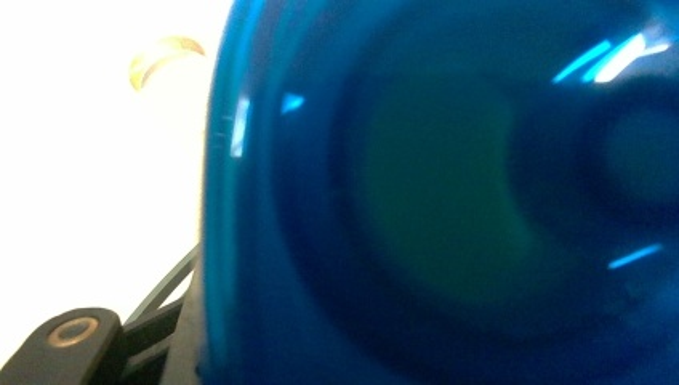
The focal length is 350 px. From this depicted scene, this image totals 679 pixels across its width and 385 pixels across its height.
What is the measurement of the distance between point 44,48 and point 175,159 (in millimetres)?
124

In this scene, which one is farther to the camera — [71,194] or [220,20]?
[220,20]

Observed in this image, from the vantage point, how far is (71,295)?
0.173 m

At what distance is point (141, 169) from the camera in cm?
19.6

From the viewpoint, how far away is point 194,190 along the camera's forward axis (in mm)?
192

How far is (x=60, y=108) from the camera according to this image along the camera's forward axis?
209 millimetres

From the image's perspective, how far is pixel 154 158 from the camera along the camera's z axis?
198 mm

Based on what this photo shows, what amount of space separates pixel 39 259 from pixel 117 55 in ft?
0.428

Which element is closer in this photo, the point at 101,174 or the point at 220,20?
the point at 101,174

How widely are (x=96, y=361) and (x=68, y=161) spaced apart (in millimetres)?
195

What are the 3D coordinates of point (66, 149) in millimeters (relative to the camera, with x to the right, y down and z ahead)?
(-158, -25, 200)

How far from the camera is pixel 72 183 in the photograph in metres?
0.193

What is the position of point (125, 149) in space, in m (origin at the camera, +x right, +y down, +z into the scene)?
(-0.124, -0.025, 0.200)

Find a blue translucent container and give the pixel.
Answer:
[449, 201]

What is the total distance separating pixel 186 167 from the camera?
0.645 feet

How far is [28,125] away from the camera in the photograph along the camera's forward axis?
0.671 feet

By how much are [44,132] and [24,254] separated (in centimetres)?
7.2

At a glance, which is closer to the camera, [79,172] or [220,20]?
[79,172]
